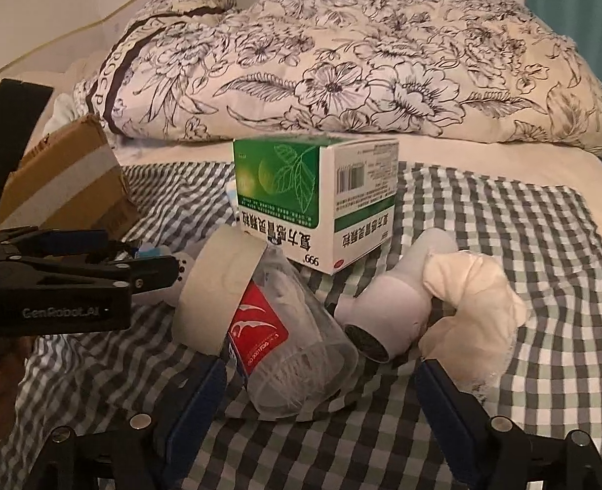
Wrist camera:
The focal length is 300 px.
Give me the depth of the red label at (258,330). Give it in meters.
Approx. 0.139 m.
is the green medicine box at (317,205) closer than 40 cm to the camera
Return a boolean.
True
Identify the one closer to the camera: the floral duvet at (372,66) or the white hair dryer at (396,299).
The white hair dryer.
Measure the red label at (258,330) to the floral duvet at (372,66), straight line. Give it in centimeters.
Approx. 39.5 cm.
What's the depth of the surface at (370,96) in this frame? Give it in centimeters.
Approx. 37.6 cm.
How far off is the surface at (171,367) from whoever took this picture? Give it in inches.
Approx. 7.3 in.
